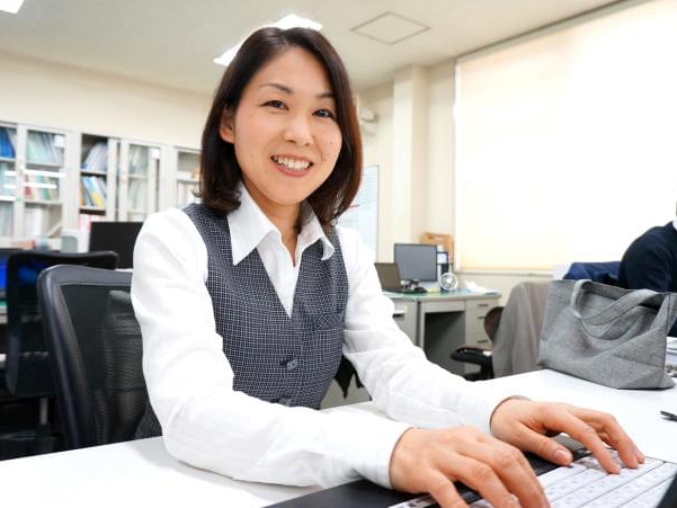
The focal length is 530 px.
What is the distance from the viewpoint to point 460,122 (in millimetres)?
5153

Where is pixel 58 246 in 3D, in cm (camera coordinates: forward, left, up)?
(519, 274, 8)

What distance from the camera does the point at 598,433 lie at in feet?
2.18

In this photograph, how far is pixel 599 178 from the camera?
410cm

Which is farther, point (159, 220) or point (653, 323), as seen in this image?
point (653, 323)

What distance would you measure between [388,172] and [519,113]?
5.44 ft

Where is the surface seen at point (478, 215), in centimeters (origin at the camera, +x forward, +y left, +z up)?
(501, -132, 36)

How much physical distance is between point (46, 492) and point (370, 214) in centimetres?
561

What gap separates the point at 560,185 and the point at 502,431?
13.4ft

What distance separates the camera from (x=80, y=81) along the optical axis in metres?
5.56

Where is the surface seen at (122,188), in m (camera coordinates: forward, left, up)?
(5.60, 2.28, 0.69)

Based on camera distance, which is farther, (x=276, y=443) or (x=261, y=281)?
(x=261, y=281)

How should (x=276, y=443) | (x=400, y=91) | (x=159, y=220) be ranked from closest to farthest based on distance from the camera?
(x=276, y=443), (x=159, y=220), (x=400, y=91)

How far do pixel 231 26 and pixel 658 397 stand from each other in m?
4.42

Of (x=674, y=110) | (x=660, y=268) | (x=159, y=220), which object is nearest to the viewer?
(x=159, y=220)

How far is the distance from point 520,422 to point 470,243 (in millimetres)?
4529

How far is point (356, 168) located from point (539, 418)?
61 centimetres

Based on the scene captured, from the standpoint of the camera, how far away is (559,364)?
1156 mm

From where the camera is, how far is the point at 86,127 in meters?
5.54

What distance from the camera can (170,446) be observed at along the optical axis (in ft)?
2.04

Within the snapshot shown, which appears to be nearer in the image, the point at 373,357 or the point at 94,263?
the point at 373,357

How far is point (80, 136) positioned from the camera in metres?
5.44

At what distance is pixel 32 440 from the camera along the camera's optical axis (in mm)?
1800
